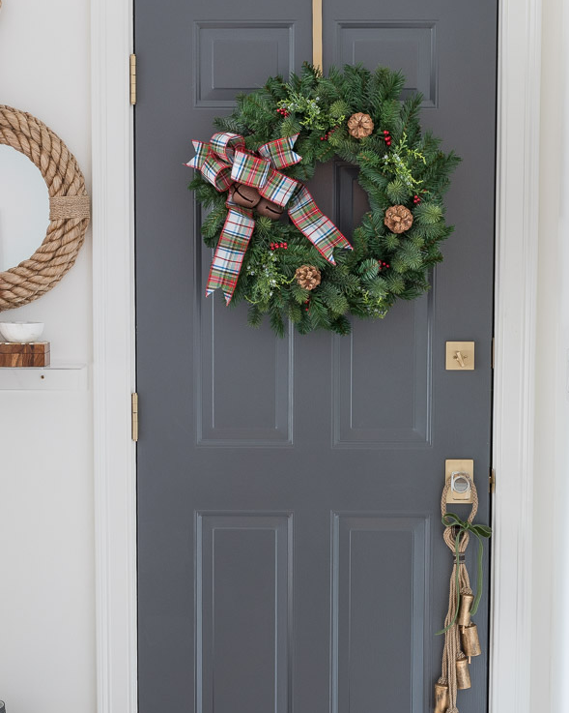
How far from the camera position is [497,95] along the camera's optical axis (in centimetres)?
238

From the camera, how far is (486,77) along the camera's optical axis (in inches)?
93.6

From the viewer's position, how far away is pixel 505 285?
2.39 metres

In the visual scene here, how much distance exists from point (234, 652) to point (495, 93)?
143 centimetres

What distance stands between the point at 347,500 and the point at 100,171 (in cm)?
95

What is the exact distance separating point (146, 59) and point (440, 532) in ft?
4.21

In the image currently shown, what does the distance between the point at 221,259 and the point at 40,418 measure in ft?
1.89

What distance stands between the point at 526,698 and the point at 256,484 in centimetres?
81

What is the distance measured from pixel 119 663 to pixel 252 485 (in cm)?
53

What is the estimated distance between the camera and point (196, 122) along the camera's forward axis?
237 centimetres

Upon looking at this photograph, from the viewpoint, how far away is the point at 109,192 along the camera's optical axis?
2.37 metres

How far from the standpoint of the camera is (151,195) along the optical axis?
93.8 inches

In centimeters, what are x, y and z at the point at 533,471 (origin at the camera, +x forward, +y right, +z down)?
(241, 58, 27)

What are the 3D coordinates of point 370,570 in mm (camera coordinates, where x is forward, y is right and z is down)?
(2412, 204, 505)

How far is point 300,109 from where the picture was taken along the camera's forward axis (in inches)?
89.3

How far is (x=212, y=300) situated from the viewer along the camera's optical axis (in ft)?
7.87

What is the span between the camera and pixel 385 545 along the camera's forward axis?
94.9 inches

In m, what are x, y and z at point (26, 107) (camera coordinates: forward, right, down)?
(2.37, -0.59, -0.57)
